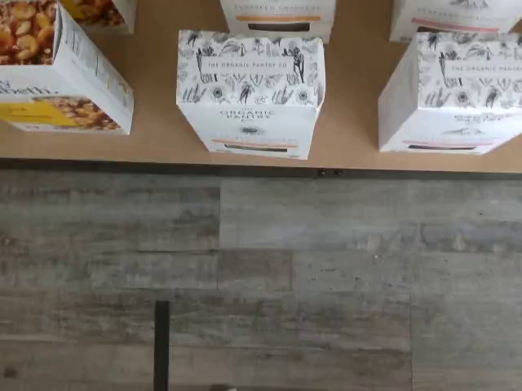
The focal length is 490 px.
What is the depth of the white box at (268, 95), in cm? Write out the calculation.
True size ≈ 12.2 cm
Opposite edges: (176, 90), (323, 99)
Size in the image = √((323 − 176)² + (99 − 90)²) = 147 px
Depth = focal length × true size / size in the image = 490 × 12.2 / 147 = 40.7 cm
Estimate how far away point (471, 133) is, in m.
0.476
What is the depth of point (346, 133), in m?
0.588
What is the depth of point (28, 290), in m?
0.654
